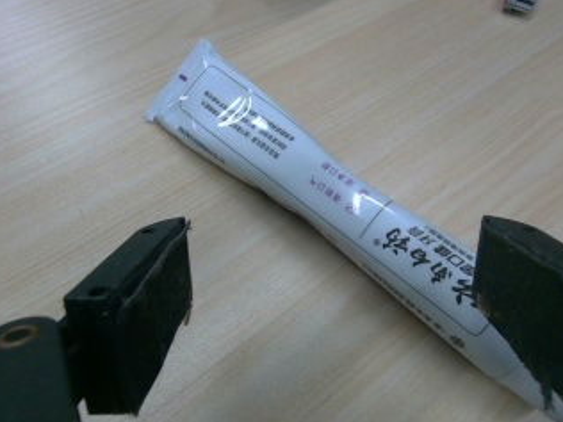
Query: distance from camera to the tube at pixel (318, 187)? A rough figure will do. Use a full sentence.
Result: The image puts the tube at pixel (318, 187) at a depth of 14 centimeters.
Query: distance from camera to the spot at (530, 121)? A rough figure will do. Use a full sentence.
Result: The image puts the spot at (530, 121) at a depth of 18 centimeters.
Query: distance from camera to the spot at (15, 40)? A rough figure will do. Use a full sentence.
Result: The image puts the spot at (15, 40) at a depth of 22 centimeters.
